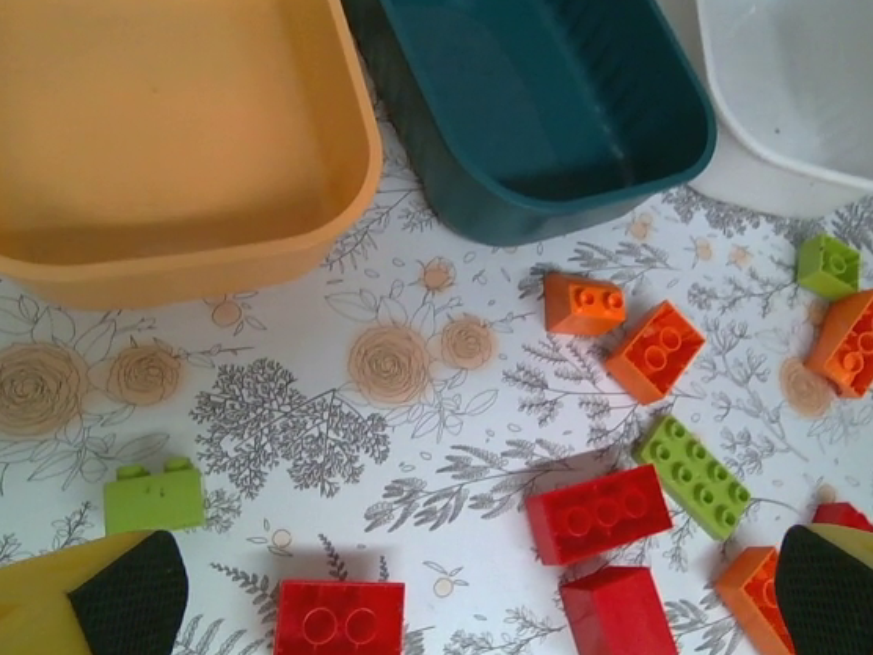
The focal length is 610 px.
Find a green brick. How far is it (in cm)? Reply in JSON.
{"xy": [697, 479], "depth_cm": 31.8}
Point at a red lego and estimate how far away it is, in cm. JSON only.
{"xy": [589, 519], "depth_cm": 27.8}
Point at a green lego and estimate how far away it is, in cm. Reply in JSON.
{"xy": [142, 500], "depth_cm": 21.5}
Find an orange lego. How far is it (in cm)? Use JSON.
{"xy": [666, 343], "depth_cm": 33.3}
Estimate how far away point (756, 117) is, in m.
0.444
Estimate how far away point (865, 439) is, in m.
0.379
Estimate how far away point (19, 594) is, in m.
0.071
